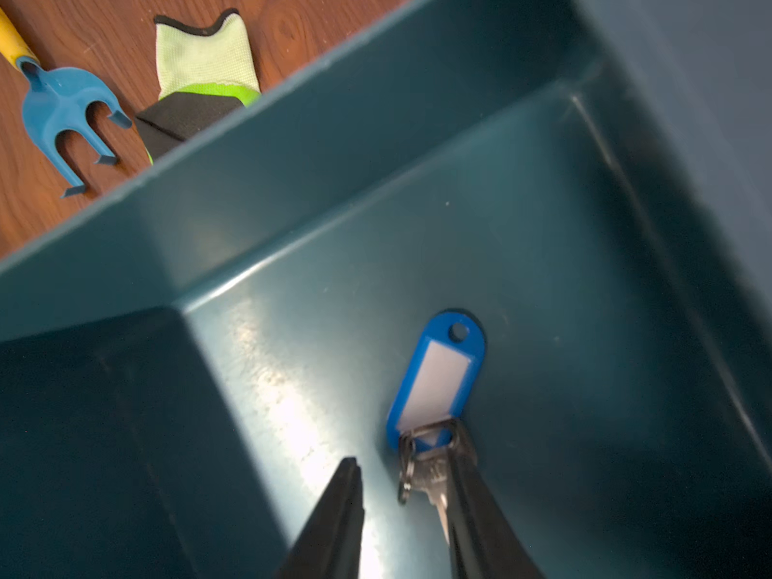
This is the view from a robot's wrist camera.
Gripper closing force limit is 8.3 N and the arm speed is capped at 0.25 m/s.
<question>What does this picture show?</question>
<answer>A look down into a dark teal bin holding a blue tag with a white label and a small metal item, with gripper fingers at the bottom edge and a small garden fork and a glove on a wooden surface outside.</answer>
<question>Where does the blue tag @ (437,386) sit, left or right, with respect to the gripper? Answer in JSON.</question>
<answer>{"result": "right"}</answer>
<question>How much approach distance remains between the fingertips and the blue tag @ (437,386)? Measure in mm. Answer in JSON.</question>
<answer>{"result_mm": 23}</answer>
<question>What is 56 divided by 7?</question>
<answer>8</answer>
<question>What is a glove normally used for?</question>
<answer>Protecting the hand</answer>
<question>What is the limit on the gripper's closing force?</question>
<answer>The gripper's closing force limit is 8.3 N.</answer>
